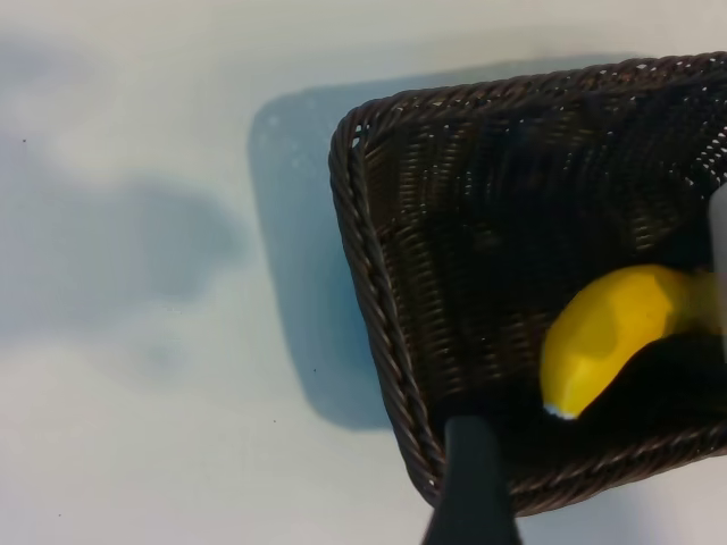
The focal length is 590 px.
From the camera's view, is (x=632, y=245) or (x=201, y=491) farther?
(x=632, y=245)

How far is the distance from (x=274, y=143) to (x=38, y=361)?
0.174 meters

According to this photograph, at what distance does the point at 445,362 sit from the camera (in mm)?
334

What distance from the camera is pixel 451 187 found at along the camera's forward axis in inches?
13.64

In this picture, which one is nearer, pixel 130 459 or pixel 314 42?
pixel 130 459

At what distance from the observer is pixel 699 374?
35.5 cm

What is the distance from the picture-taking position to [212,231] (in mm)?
337

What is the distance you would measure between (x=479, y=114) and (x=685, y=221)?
0.617 feet

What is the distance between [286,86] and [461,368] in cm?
20.2

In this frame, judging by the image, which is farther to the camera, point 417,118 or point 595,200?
point 595,200

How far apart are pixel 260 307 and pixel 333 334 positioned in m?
0.044

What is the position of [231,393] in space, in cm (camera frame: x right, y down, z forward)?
(-7.4, 7.3, 31.6)

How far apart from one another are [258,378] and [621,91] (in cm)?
24.8

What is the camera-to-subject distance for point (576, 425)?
31.9 centimetres

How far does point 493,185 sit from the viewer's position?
35.6 centimetres

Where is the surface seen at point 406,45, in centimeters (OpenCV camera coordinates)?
(2.4, -14.2, 39.6)

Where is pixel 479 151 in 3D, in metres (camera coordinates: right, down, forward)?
(0.061, -0.059, 0.327)

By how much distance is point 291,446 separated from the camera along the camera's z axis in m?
0.315

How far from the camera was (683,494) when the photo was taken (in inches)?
14.19

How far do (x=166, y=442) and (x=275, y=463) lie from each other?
5.7cm

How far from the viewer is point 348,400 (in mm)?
329
